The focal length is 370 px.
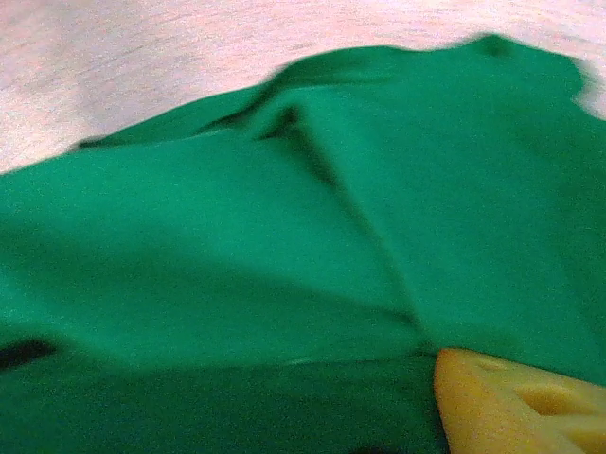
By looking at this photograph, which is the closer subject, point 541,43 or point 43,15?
point 541,43

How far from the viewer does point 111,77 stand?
24.6cm

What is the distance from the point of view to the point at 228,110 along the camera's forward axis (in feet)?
0.695

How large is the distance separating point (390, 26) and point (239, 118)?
107 millimetres

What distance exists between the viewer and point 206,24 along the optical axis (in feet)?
0.809

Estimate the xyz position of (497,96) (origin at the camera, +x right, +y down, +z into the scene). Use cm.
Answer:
(9.4, -6.6, 17.9)

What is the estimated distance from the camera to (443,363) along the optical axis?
0.289 ft

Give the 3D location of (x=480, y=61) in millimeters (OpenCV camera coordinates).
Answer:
(92, -88, 192)

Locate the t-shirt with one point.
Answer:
[238, 246]

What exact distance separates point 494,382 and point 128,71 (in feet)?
0.884

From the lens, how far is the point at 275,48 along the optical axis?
0.752 ft

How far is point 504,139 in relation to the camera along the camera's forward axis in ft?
0.554

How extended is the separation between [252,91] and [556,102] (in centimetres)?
15.6

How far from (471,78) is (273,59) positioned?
0.378ft

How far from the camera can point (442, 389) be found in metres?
0.088

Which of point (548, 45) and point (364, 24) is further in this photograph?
point (364, 24)

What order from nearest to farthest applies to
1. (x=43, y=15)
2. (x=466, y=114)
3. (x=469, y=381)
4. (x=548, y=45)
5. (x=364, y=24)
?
(x=469, y=381), (x=466, y=114), (x=548, y=45), (x=364, y=24), (x=43, y=15)

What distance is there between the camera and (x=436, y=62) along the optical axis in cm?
19.4
